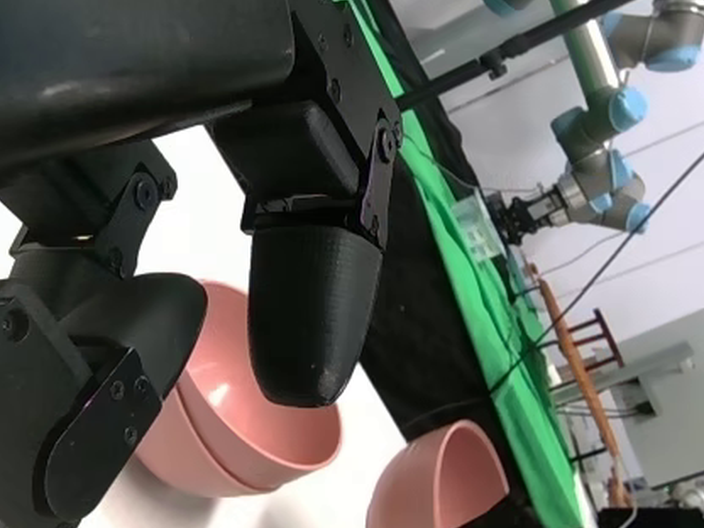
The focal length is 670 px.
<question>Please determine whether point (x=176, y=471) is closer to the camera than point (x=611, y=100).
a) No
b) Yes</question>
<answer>b)</answer>
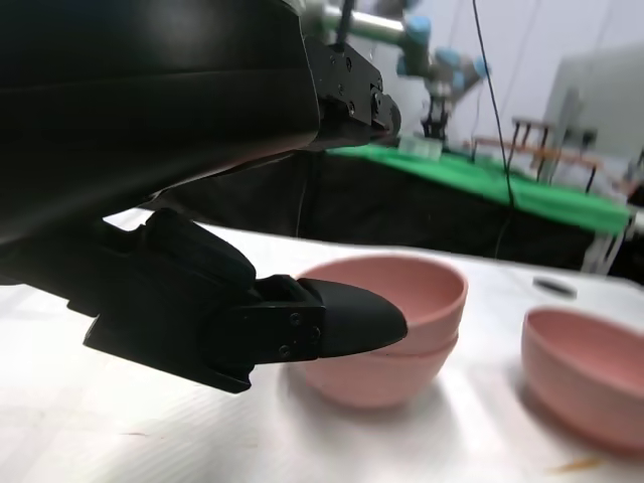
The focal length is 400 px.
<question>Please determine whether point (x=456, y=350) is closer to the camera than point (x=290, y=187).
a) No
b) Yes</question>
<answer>b)</answer>
